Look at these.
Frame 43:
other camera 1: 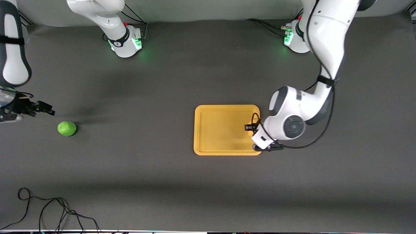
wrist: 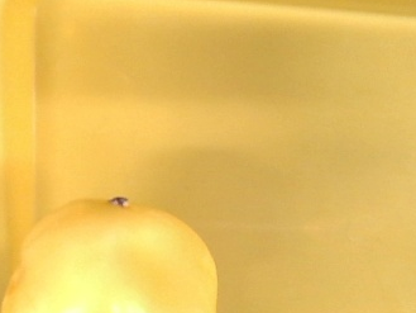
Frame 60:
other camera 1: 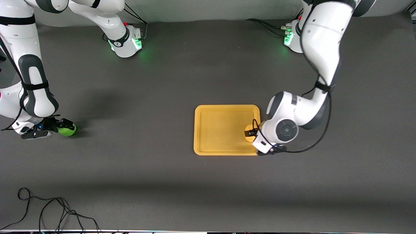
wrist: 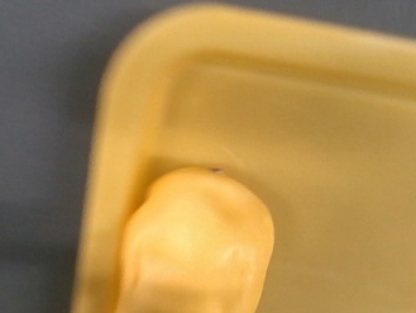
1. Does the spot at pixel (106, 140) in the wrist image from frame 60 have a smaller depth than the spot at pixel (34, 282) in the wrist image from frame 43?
No.
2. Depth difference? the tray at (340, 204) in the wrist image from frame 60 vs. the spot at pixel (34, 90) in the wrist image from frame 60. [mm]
33mm.
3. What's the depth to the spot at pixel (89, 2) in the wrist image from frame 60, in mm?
186mm.
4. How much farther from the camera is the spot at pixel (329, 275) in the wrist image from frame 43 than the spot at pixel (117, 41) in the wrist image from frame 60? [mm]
89mm.
